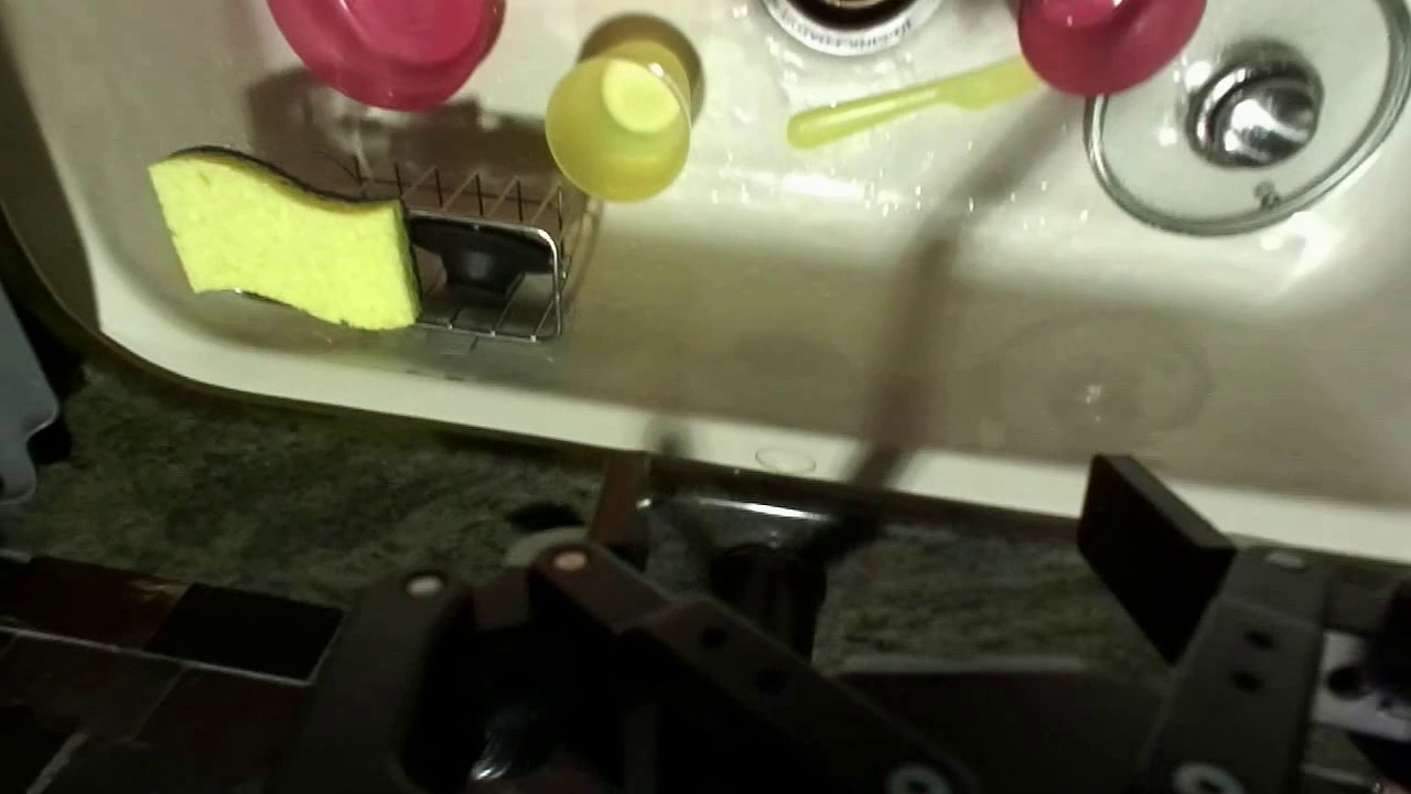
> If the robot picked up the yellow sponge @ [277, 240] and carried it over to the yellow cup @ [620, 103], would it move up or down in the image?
Up.
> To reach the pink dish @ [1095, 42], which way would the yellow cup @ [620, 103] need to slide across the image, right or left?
Right.
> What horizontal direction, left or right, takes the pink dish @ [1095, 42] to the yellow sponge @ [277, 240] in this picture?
Left.
